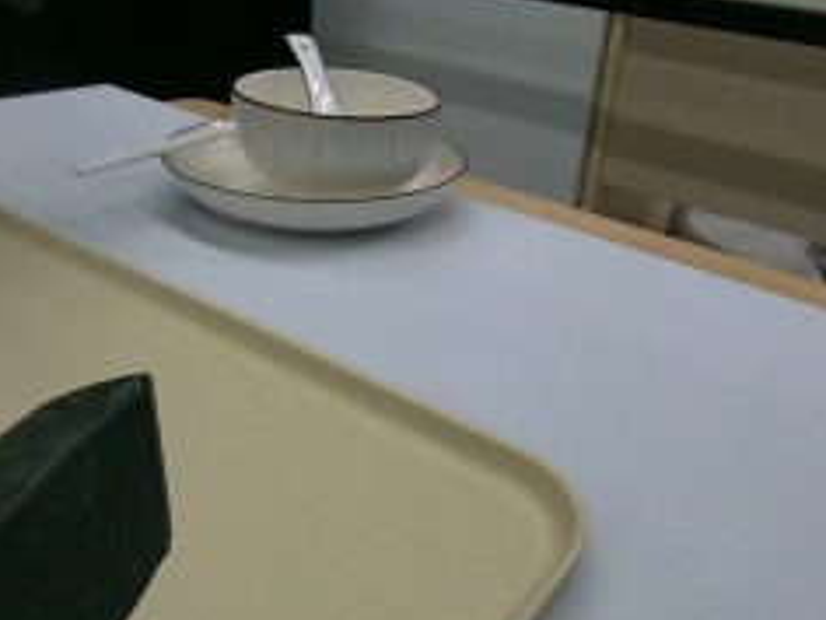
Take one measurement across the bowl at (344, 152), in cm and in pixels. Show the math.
Actual span ≈ 10.6 cm
Opposite edges: (234, 127), (437, 137)
Span in the image = √((437 - 234)² + (137 - 127)²) = 203 px
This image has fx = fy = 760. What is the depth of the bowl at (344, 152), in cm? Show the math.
Distance = focal length · actual span / span in the image = 760 · 10.6 / 203 = 39.7 cm
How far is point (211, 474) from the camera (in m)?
0.243
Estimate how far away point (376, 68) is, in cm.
175.0
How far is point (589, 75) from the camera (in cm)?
145.3
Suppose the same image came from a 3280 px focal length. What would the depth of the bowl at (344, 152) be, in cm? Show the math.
Distance = focal length · actual span / span in the image = 3280 · 10.6 / 203 = 171.3 cm
